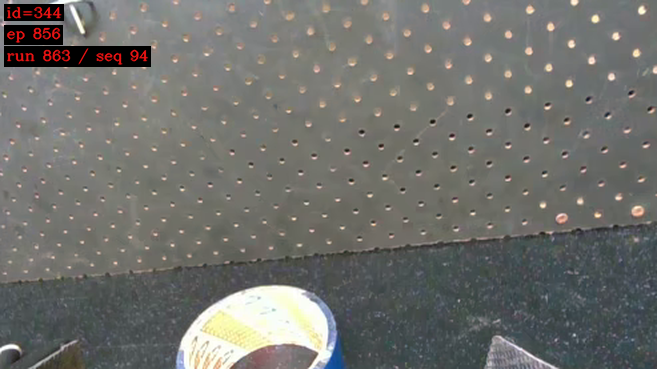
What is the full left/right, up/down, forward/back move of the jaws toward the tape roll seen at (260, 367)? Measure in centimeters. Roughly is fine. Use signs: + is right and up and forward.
(-2, -15, +13)
